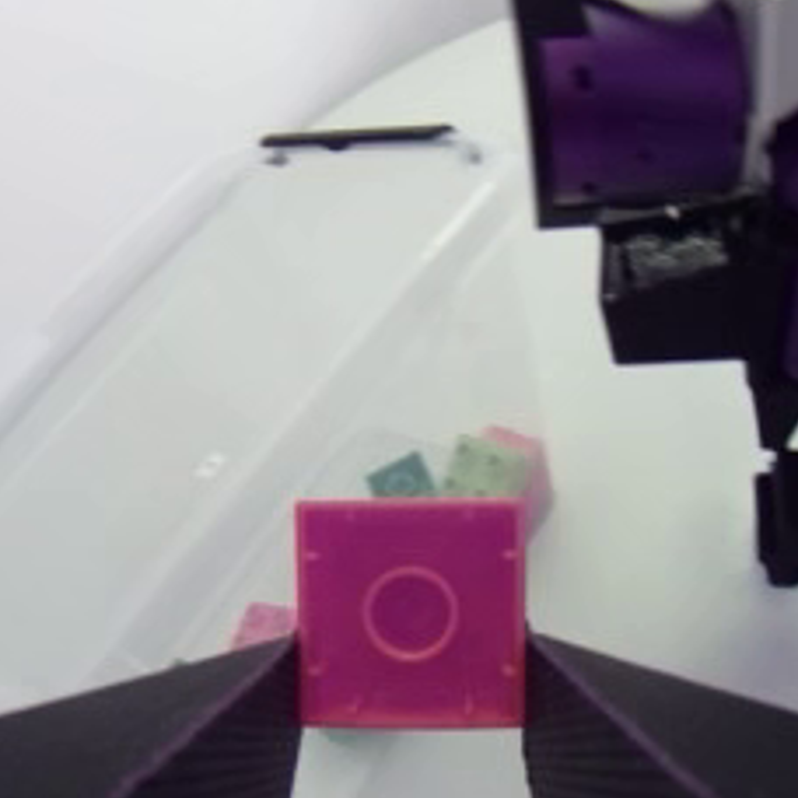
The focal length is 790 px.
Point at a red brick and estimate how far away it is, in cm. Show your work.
Pixel: (411, 614)
Edges: (295, 614), (523, 614)
Size in pixels = 523 - 295 = 228 px
Physical size ~ 3.0 cm
Depth = focal length * physical size / size in pixels = 790 * 3.0 / 228 = 10.4 cm
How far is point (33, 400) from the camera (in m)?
0.321
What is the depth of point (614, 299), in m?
0.221
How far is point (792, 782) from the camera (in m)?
0.047
